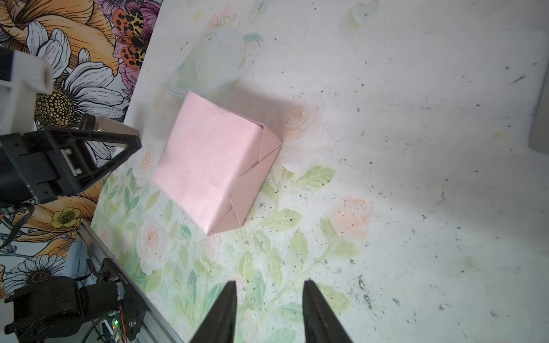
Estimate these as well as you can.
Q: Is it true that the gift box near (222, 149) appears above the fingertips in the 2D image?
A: yes
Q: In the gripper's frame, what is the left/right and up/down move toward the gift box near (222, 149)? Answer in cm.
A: 5.5 centimeters left, then 1.5 centimeters up
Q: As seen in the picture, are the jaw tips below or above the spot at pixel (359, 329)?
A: above
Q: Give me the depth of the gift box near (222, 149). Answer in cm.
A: 23.4 centimeters
